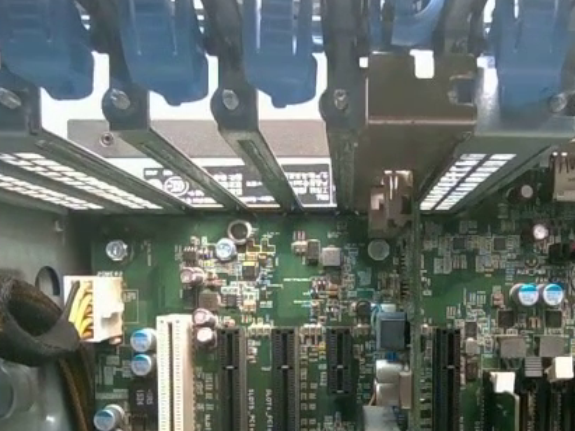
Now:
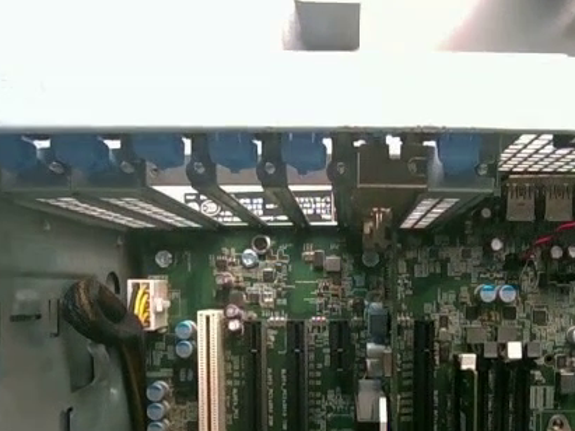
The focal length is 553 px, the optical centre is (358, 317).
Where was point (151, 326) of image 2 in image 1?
[96, 336]
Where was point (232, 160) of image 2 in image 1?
[165, 76]
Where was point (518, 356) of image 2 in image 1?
[569, 375]
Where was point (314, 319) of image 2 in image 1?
[306, 327]
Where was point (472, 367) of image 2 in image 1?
[510, 389]
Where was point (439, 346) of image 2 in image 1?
[466, 361]
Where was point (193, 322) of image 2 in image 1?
[153, 331]
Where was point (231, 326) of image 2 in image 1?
[201, 336]
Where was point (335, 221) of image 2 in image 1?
[333, 203]
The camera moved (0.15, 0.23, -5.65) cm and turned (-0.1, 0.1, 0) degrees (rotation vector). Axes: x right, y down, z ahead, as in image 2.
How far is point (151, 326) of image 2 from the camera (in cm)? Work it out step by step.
Same point in image 1: (96, 336)
Lens distortion: small
Without the rotation = (96, 336) rotated by (0.1, -0.1, 0) degrees = (95, 335)
Shift in x = 95 - 151 = -56 px
Pixels from centre = 95 - 358 = -263 px
Depth = (focal length * move right - pixels from centre * move ahead) / shift = (553 * 0.15 - (-263) * (-5.65)) / (-56) = (82.95 - 1485.95) / (-56) = -1403 / (-56) = 25.1 cm
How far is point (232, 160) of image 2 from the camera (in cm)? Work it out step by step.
Same point in image 1: (165, 76)
Lens distortion: small
Without the rotation = (165, 76) rotated by (0.1, -0.1, 0) degrees = (164, 75)
Shift in y = 75 - 160 = -85 px
Pixels from centre = 75 - 317 = -242 px
Depth = (focal length * move down - pixels from centre * move ahead) / shift = (553 * 0.23 - (-242) * (-5.65)) / (-85) = (127.19 - 1367.3) / (-85) = -1240.11 / (-85) = 14.6 cm
